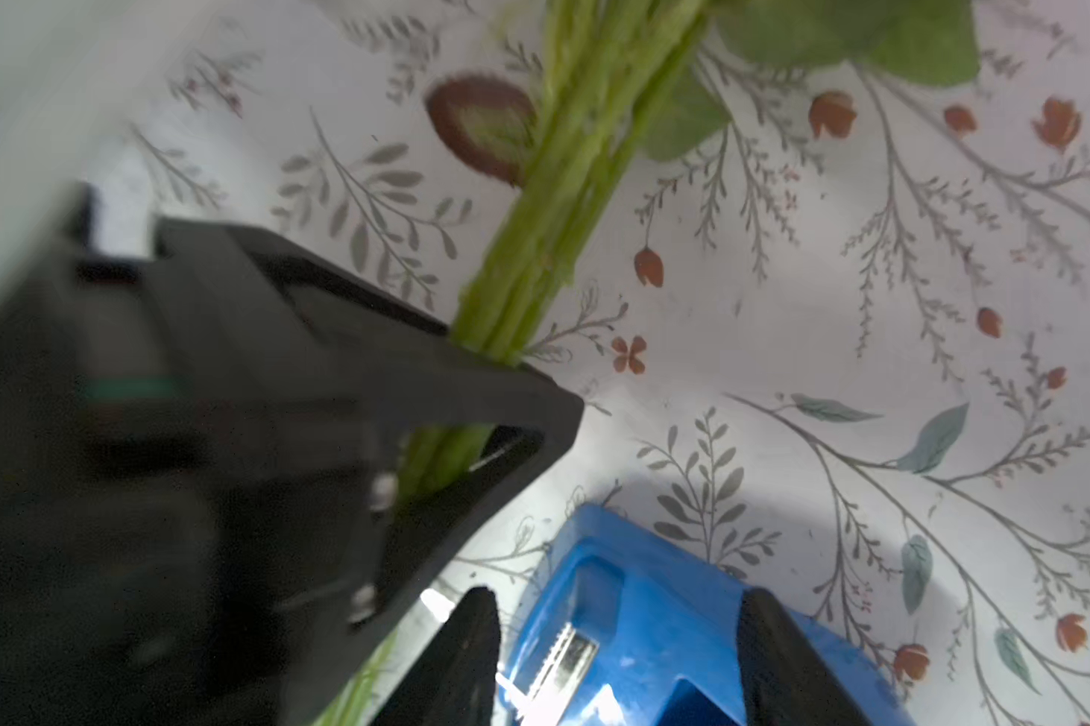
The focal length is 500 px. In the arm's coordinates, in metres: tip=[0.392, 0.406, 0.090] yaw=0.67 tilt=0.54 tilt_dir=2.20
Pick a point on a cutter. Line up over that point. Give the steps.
Cutter: pixel (558, 663)
Going straight down, the gripper lands at: (617, 544)
Offset right in the picture ≈ -0.014 m
Offset up in the picture ≈ -0.023 m
Picture right, in the arm's axes = (cos(yaw), sin(yaw)) = (cos(0.67), sin(0.67)) = (0.784, 0.621)
Picture up, in the arm's axes = (-sin(yaw), cos(yaw)) = (-0.621, 0.784)
Move = offset right × picture right + offset up × picture up = -0.014 × (0.784, 0.621) + (-0.023) × (-0.621, 0.784) = (0.003, -0.027) m
Goal = tip + move = (0.392, 0.406) + (0.003, -0.027) = (0.395, 0.379) m
Distance to move = √(0.003² + (-0.027)²) = 0.027 m
Lined up before moving (within 0.02 m)? 0.027 ≥ 0.02, so no
